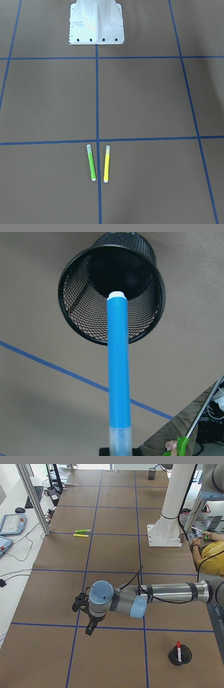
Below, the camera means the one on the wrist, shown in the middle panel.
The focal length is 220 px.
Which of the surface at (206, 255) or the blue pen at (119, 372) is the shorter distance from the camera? The blue pen at (119, 372), it seems.
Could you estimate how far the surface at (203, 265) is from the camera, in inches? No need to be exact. It's roughly 9 in from the lens.
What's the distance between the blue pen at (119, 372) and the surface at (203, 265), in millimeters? That's roughly 173 mm.
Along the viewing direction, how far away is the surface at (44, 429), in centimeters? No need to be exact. Roughly 46 cm.
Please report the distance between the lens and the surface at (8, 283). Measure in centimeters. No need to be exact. 29 cm from the camera.
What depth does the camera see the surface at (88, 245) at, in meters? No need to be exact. Depth: 0.24 m.
